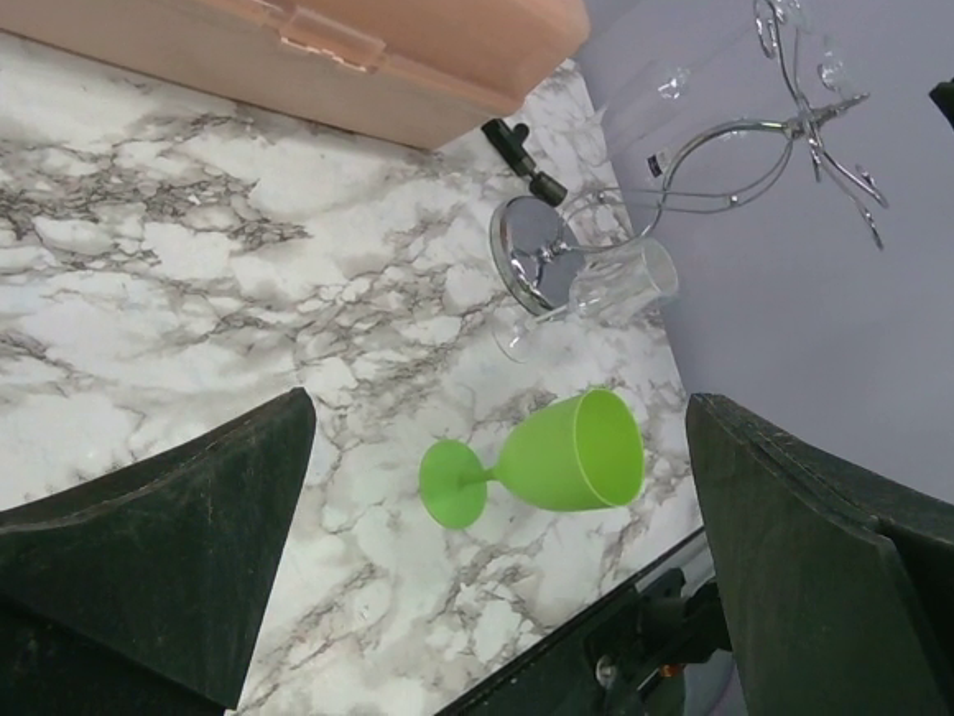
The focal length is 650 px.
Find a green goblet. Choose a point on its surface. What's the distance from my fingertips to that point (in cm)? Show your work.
Where the fingertips would meet: at (503, 410), depth: about 14.9 cm
Green goblet: at (571, 456), depth: about 42.1 cm
Forward = object depth - fingertip depth = 42.1 - 14.9 = 27.2 cm
Right of the fingertips: about 3.3 cm
Down from the fingertips: about 6.5 cm
Distance = sqrt(forward^2 + right^2 + down^2) = sqrt(27.2^2 + 3.3^2 + 6.5^2) = 28.2 cm
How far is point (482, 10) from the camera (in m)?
0.47
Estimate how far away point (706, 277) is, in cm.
92.5
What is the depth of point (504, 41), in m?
0.51
